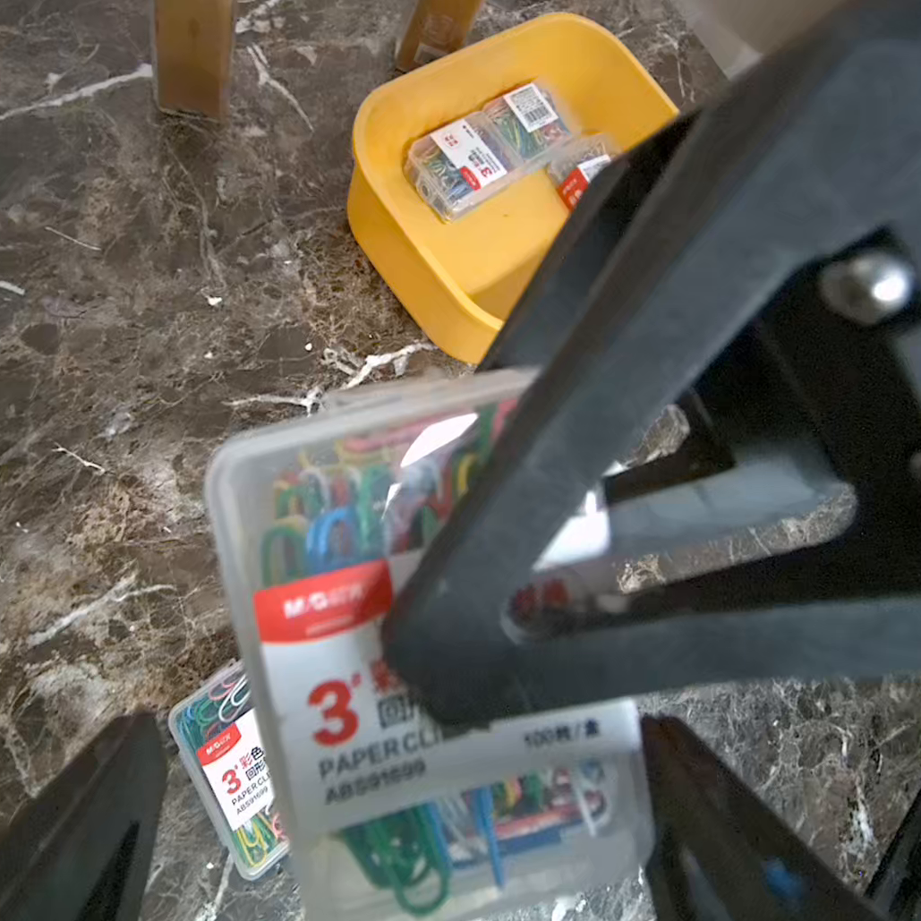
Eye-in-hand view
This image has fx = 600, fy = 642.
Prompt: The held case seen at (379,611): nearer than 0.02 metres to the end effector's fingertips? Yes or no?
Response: no

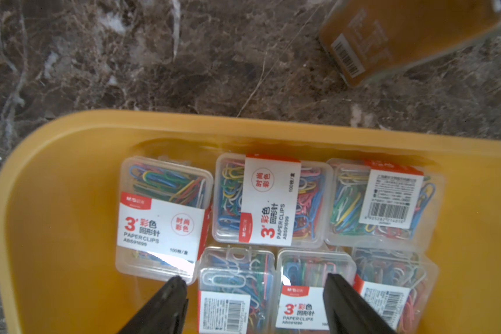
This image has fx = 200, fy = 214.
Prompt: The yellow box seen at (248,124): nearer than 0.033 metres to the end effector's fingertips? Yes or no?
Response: no

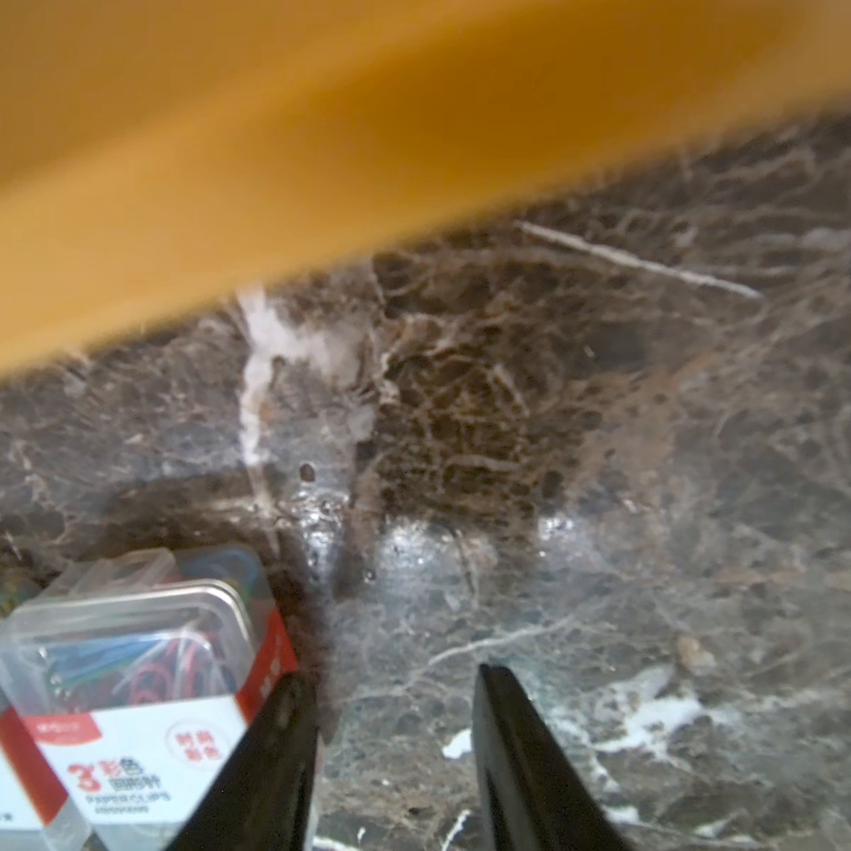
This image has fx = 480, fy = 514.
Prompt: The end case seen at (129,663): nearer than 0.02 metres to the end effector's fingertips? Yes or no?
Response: no

